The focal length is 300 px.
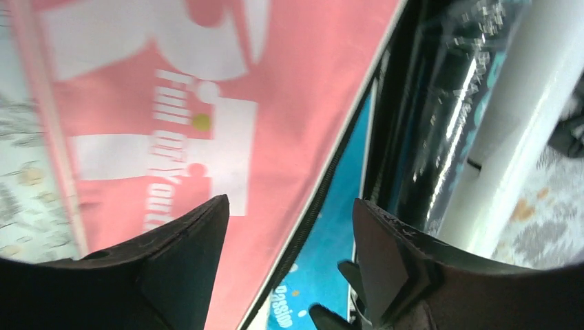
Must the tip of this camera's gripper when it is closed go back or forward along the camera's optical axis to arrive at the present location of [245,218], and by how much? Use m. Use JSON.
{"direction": "forward", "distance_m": 0.058}

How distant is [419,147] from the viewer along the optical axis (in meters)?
0.241

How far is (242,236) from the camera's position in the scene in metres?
0.215

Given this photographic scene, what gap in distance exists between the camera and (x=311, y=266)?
11.58 inches

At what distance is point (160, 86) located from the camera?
16.4cm

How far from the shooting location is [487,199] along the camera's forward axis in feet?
1.015

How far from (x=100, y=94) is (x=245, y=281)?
167 mm

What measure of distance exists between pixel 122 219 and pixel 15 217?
3.55 inches

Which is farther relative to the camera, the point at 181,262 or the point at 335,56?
the point at 335,56

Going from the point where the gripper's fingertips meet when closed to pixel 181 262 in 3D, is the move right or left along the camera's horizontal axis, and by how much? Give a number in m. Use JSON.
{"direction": "left", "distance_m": 0.032}

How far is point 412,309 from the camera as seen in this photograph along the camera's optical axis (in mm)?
75

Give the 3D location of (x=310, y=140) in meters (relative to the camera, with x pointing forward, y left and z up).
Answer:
(0.192, -0.011, 0.018)

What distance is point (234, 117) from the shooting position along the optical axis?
17.6cm

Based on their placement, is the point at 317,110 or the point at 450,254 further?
the point at 317,110

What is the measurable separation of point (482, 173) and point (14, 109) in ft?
1.258

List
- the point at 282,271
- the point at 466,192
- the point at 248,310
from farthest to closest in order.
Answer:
the point at 466,192 > the point at 282,271 > the point at 248,310

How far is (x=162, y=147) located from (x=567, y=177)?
1.921 feet

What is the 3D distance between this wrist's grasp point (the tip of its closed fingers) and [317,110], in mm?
68

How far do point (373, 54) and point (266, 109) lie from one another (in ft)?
0.265

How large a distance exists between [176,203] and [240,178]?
0.148ft

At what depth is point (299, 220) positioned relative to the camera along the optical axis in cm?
22.6

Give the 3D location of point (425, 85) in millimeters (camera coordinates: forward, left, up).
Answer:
(220, -98, 62)

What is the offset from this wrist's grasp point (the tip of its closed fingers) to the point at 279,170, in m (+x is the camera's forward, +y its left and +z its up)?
(0.047, 0.007, 0.017)

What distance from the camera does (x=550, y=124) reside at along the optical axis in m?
0.266

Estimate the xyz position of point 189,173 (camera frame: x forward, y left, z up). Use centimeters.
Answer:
(18.7, 6.6, -0.3)

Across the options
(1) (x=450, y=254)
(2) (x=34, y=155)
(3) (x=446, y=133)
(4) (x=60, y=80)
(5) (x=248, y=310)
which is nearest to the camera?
(1) (x=450, y=254)

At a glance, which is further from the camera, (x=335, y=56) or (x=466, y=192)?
(x=466, y=192)
